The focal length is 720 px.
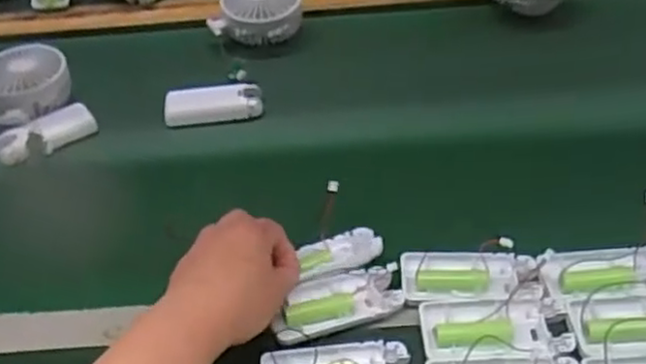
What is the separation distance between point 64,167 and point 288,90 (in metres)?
0.224

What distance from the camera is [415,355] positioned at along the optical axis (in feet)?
1.537

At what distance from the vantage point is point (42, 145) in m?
0.631

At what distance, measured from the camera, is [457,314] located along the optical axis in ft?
1.624

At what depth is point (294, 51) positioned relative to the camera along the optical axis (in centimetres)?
73.5

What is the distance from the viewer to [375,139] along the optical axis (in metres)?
0.666

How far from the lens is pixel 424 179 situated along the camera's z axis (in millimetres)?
661

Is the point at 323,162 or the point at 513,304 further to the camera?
the point at 323,162

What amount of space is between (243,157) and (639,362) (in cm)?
36.0

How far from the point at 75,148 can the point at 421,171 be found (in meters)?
0.317

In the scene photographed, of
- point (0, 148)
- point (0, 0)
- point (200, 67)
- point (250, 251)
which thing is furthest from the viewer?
point (0, 0)

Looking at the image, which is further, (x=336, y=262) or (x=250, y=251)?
(x=336, y=262)

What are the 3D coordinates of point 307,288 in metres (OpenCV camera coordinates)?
(-0.011, 0.076, 0.508)

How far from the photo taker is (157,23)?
0.789 metres

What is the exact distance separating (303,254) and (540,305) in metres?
0.169

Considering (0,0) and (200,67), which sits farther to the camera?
(0,0)

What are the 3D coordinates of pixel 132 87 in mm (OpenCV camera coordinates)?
(-190, -94, 704)

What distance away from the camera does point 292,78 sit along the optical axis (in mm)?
711

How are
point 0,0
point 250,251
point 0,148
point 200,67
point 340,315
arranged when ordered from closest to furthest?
point 250,251, point 340,315, point 0,148, point 200,67, point 0,0

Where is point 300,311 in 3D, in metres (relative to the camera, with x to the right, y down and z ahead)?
(-0.016, 0.089, 0.495)

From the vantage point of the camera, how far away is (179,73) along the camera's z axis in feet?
2.369

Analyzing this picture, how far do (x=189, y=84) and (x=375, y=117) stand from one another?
0.185 metres

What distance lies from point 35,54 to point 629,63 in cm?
57.5
